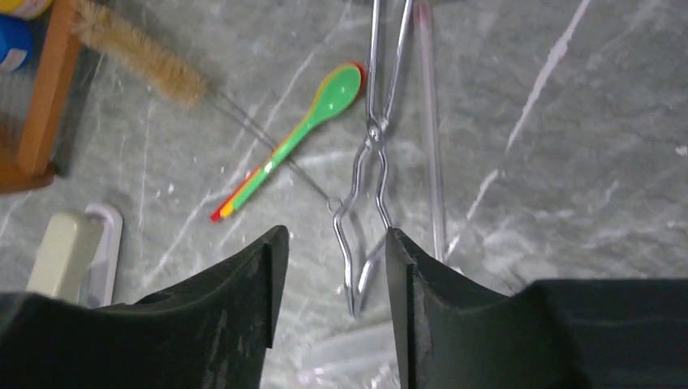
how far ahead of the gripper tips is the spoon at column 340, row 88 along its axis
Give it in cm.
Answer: That'd be 9 cm.
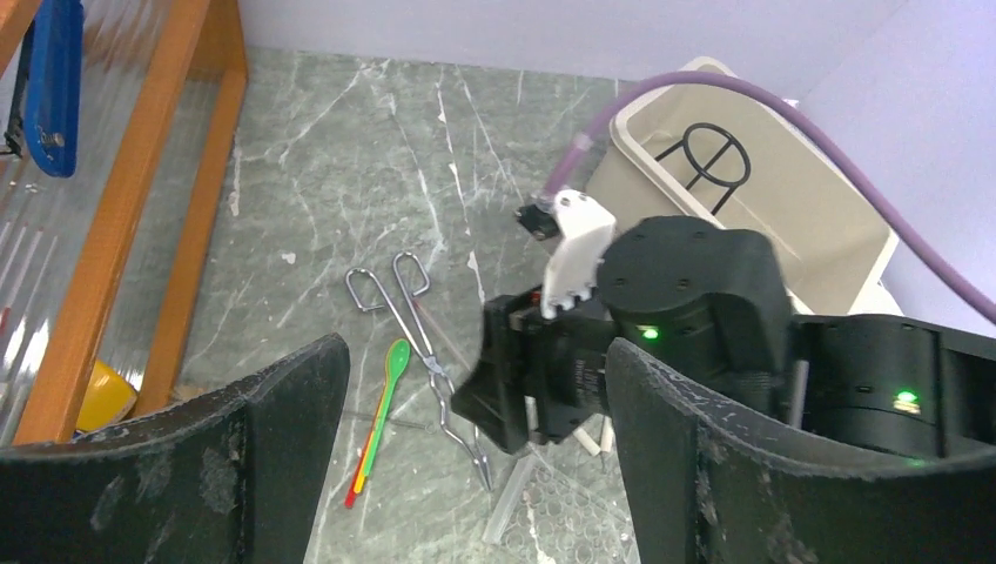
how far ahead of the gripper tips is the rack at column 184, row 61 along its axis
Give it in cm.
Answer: That'd be 26 cm.
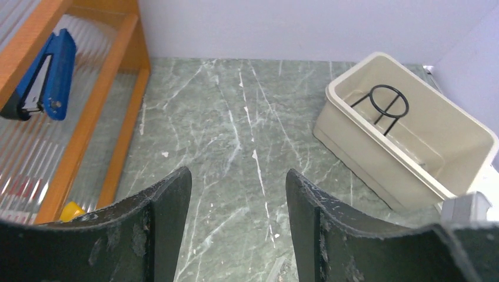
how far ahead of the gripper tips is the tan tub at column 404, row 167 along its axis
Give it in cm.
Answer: That'd be 15 cm.
